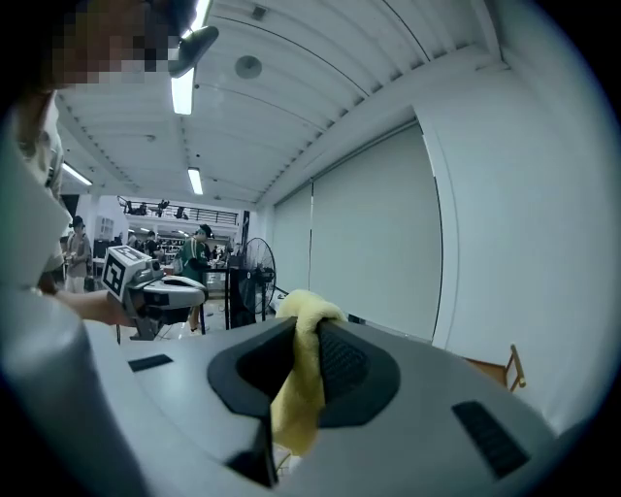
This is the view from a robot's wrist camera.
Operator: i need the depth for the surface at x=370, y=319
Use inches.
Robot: It's 54.3 in away.
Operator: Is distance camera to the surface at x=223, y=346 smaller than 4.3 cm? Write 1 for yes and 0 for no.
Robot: 0
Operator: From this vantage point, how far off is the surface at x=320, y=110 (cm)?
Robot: 139.8 cm or so.
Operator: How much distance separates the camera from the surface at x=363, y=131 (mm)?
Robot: It's about 1337 mm away.
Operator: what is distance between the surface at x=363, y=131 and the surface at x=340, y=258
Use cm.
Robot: About 153.1 cm, straight-line.
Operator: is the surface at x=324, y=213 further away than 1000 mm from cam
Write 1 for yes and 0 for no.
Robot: 1
